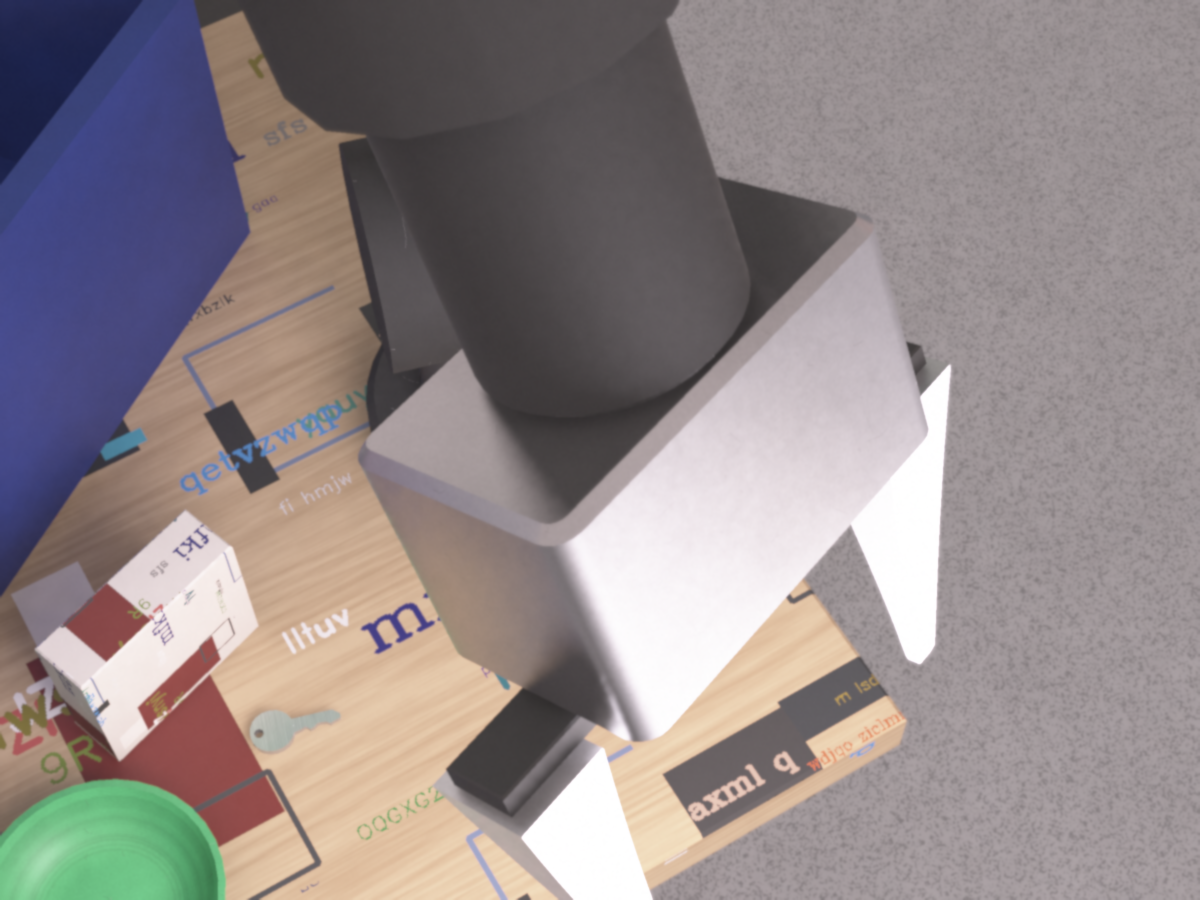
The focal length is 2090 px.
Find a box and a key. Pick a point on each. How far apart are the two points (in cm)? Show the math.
Box: pixel (150, 635), depth ≈ 82.7 cm
Key: pixel (285, 728), depth ≈ 87.4 cm
Gap across the image ≈ 6.3 cm
Depth gap = 87.4 − 82.7 = 4.7 cm
Straight-line distance = √(gap across the image² + depth gap²) = √(6.3² + 4.7²) = 7.9 cm
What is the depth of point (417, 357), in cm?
80.6
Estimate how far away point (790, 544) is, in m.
0.390
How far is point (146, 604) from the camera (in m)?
0.826
